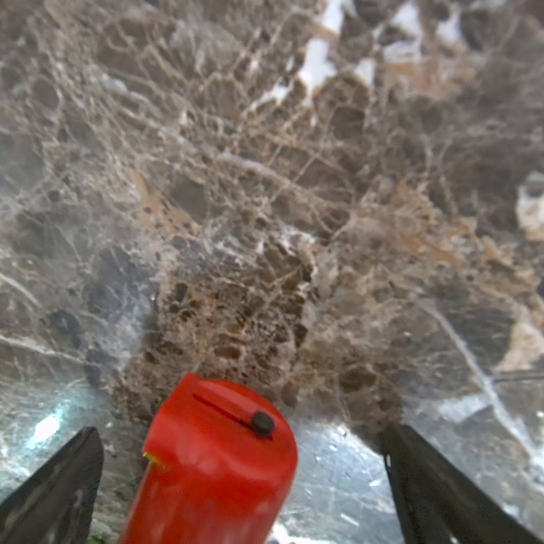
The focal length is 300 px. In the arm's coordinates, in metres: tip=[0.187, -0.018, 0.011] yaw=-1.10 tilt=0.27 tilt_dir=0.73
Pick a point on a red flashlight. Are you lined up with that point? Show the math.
Red flashlight: pixel (216, 471)
Going straight down, the gripper lands at: (242, 443)
Error right in the picture ~ -0.003 m
Error up in the picture ~ 0.015 m, after correcting for the viewing angle (in raw pixels, the point is below the landing spot)
Picture right, in the arm's axes = (cos(yaw), sin(yaw)) = (cos(-1.10), sin(-1.10)) = (0.454, -0.891)
Picture up, in the arm's axes = (-sin(yaw), cos(yaw)) = (0.891, 0.454)
Move = error right * picture right + error up * picture up = -0.003 * (0.454, -0.891) + 0.015 * (0.891, 0.454) = (0.012, 0.009) m
New position = tip + move = (0.187, -0.018) + (0.012, 0.009) = (0.199, -0.009) m
Length of the move = sqrt(0.012**2 + 0.009**2) = 0.015 m
Lined up (within 0.02 m)? 0.015 < 0.02, so yes
